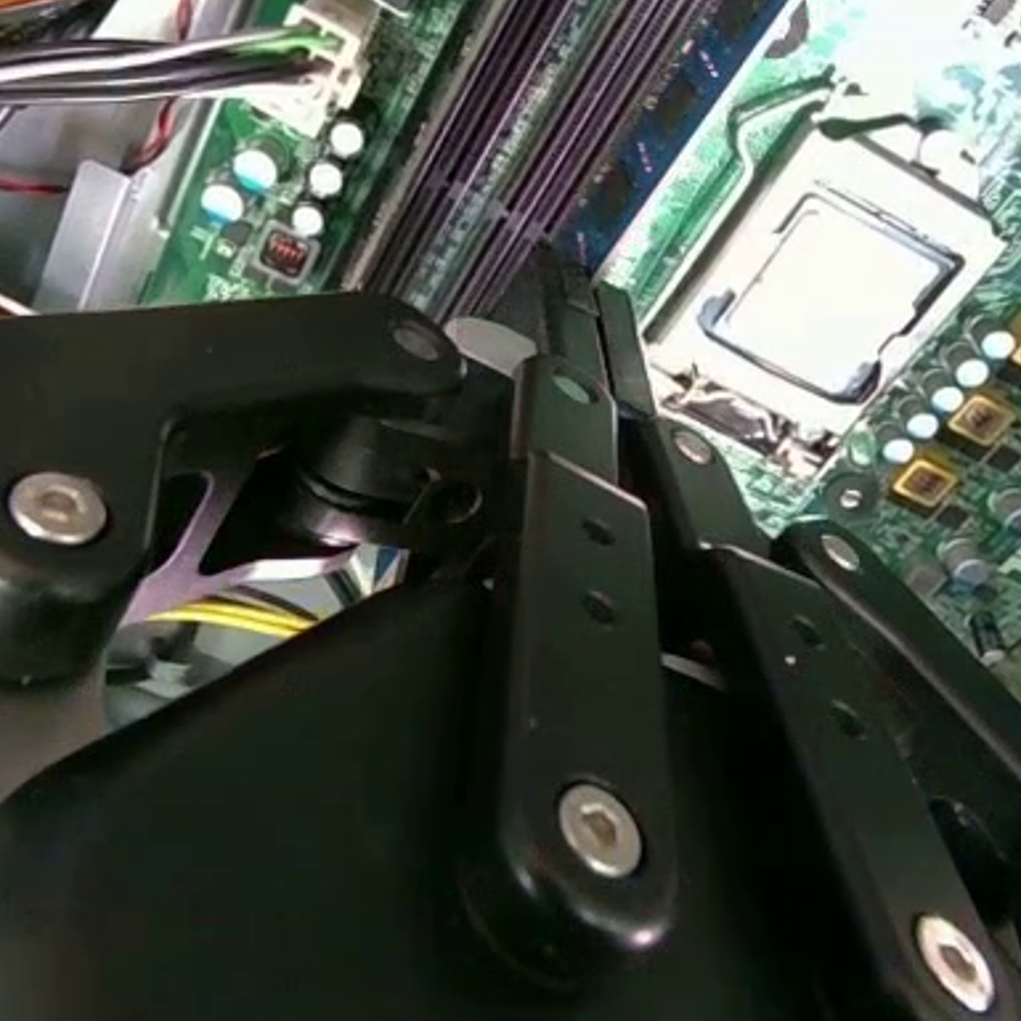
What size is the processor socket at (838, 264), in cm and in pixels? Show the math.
True size ≈ 5.6 cm
Endpoints: (733, 394), (916, 168)
Size in pixels = √((916 - 733)² + (394 - 168)²) = 291 px
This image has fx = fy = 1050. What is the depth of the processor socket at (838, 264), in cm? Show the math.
Depth = focal length · true size / size in pixels = 1050 · 5.6 / 291 = 20.2 cm
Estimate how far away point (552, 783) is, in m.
0.065
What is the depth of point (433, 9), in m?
0.182
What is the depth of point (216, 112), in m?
0.201
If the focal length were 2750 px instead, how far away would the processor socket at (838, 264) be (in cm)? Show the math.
Depth = focal length · true size / size in pixels = 2750 · 5.6 / 291 = 52.9 cm
